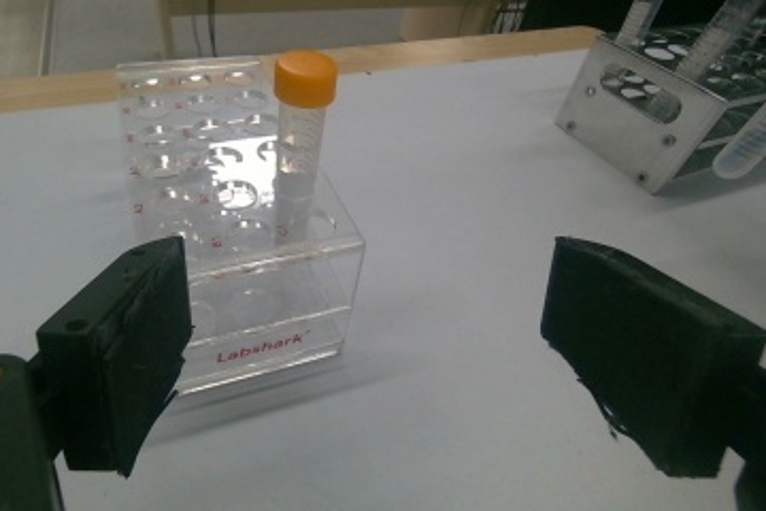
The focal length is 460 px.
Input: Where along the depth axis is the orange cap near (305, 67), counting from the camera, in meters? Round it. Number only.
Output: 0.15
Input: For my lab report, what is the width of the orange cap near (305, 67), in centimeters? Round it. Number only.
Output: 2
